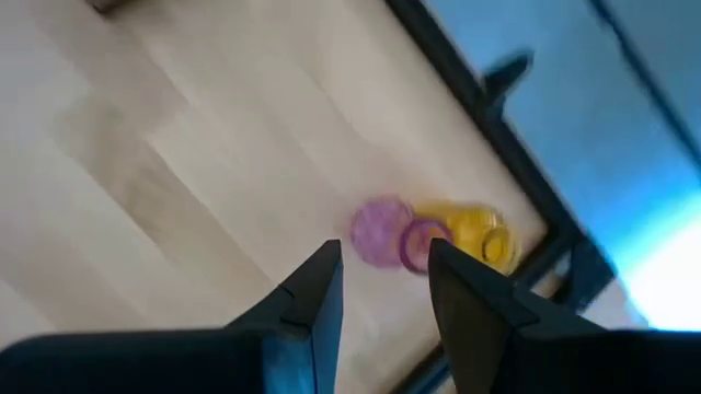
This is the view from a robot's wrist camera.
Are the gripper fingertips closer than 29 cm to the pink vase at pixel column 381, row 231? Write 1 for yes and 0 for no.

1

Check whether the yellow vase at pixel column 481, row 236 lies right of the TCP. Write 1 for yes and 0 for no.

1

How much reach is still needed along the approach axis to get level with the yellow vase at pixel column 481, row 236, in centimeters?

~14.1 cm

